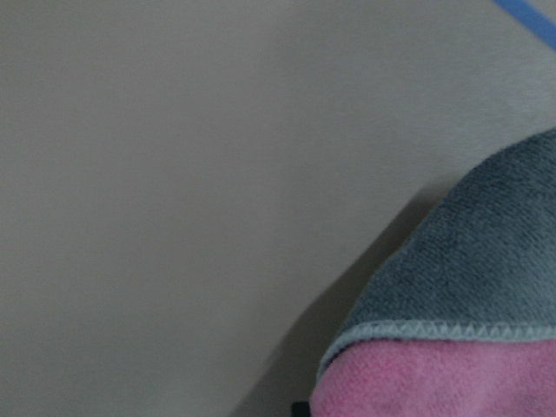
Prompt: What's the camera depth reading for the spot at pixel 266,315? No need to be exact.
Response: 185 mm

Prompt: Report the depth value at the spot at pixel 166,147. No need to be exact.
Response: 195 mm

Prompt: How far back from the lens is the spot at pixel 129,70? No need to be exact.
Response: 199 mm

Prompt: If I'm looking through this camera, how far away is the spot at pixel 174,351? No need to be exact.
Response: 186 mm

